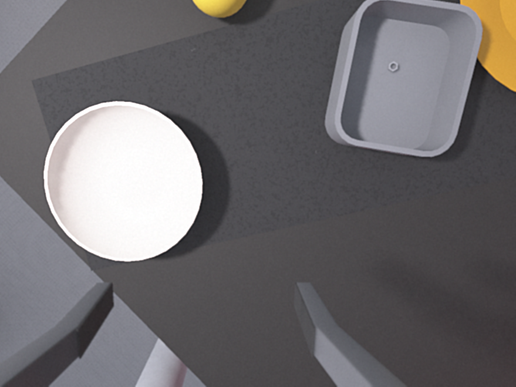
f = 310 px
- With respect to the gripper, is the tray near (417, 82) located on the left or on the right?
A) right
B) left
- A
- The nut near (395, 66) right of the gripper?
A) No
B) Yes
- B
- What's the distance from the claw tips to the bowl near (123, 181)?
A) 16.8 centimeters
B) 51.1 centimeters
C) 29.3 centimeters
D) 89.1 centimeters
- C
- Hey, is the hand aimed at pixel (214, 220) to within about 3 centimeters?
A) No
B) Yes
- A
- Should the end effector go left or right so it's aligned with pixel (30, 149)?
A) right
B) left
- B
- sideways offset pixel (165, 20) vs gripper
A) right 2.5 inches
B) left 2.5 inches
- B
